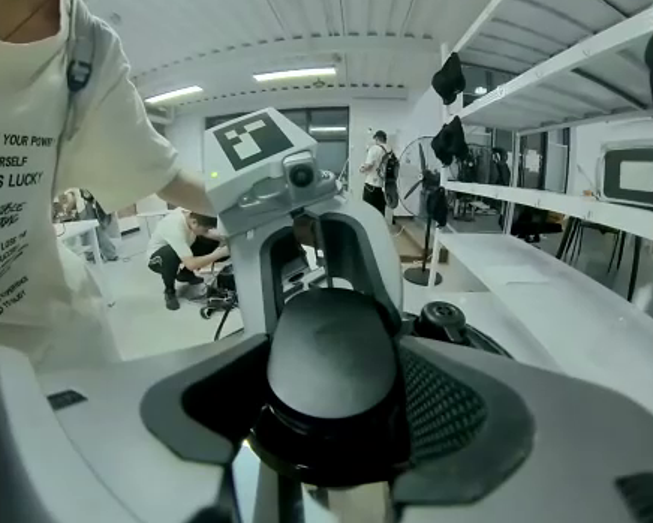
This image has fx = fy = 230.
Point x=355, y=42 sits 210cm from the camera.
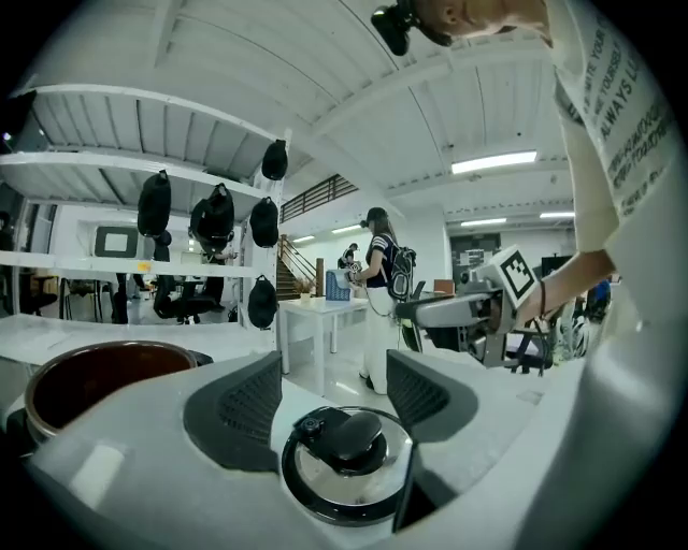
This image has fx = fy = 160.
Point x=212, y=275 sits 61cm from the camera.
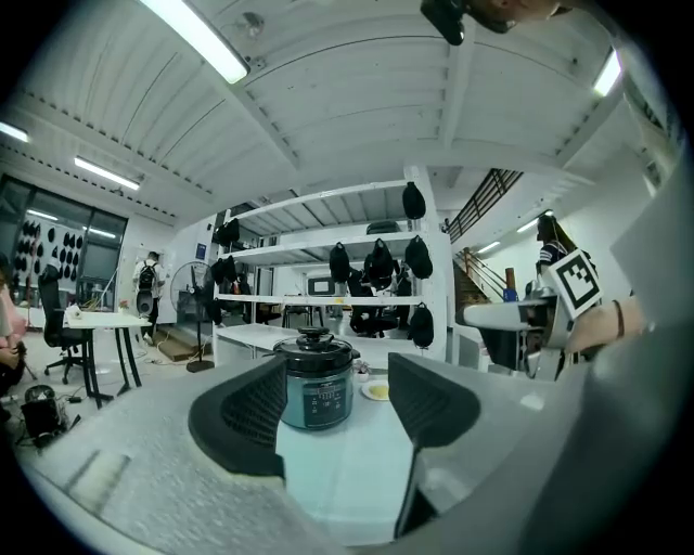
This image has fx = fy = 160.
Point x=336, y=242 sits 115cm from the camera.
